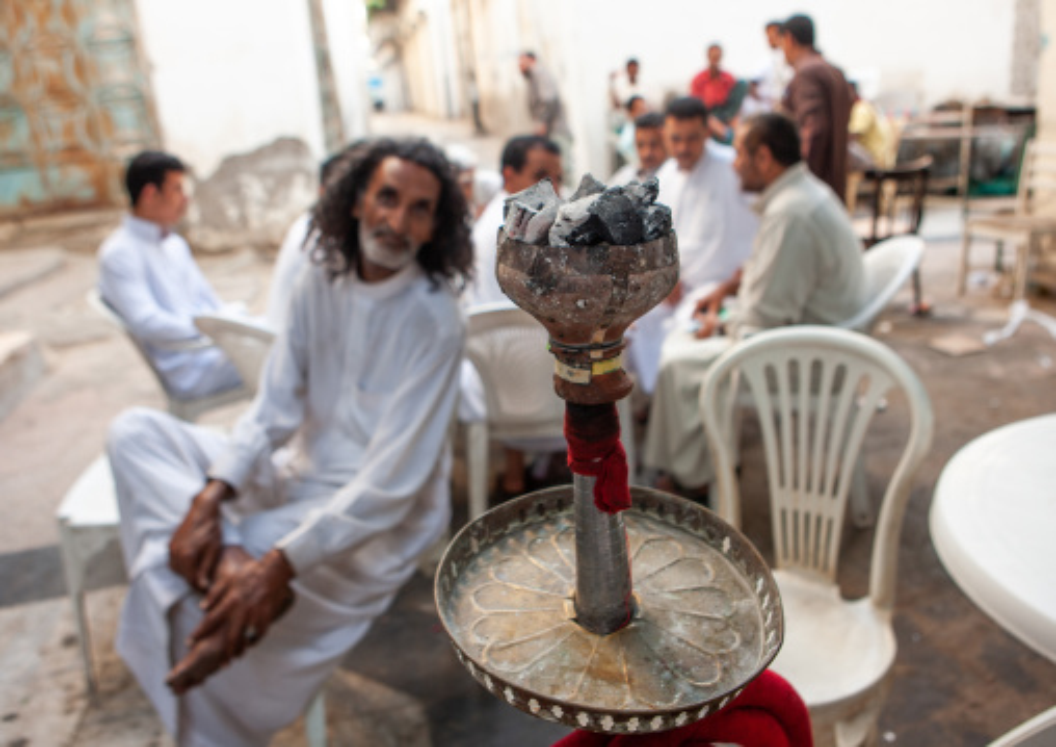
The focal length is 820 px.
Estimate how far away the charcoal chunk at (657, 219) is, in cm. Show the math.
Edges: (657, 202), (657, 238)
Actual size ~ 3.4 cm
Size in the image = 238 - 202 = 36 px
Distance = focal length * actual size / size in the image = 820 * 3.4 / 36 = 77.4 cm
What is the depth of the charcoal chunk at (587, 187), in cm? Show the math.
Edges: (588, 173), (571, 201)
Actual size ~ 3.3 cm
Size in the image = sqrt((588 - 571)**2 + (201 - 173)**2) = 33 px
Distance = focal length * actual size / size in the image = 820 * 3.3 / 33 = 82.0 cm
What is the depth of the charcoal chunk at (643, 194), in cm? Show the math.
Edges: (624, 190), (659, 190)
Actual size ~ 3.3 cm
Size in the image = 659 - 624 = 35 px
Distance = focal length * actual size / size in the image = 820 * 3.3 / 35 = 77.3 cm
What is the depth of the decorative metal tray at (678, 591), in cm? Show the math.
Edges: (436, 609), (783, 609)
Actual size ~ 38.8 cm
Size in the image = 783 - 436 = 347 px
Distance = focal length * actual size / size in the image = 820 * 38.8 / 347 = 91.7 cm
